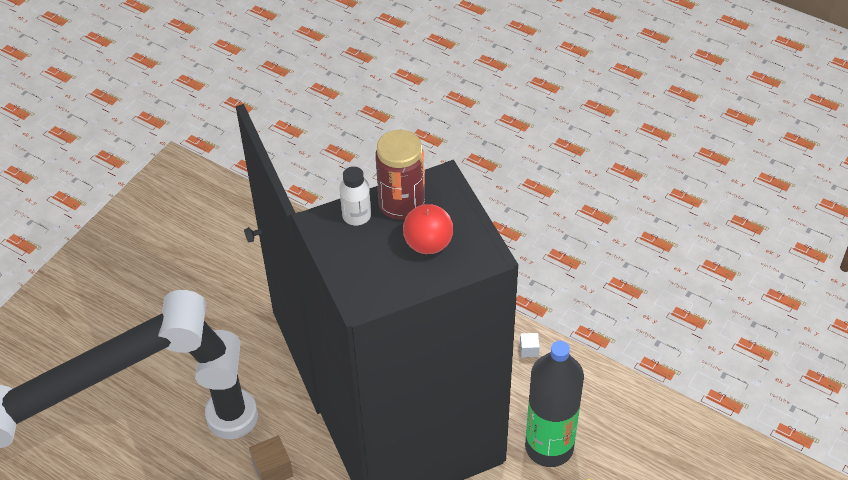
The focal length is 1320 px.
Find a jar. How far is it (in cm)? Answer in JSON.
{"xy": [400, 173], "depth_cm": 188.0}
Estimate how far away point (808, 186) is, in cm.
387.4
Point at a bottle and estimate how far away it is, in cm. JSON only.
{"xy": [355, 197], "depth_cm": 191.4}
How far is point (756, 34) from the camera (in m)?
4.28
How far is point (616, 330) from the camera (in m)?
3.56
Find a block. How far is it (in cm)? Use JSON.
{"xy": [529, 344], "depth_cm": 247.3}
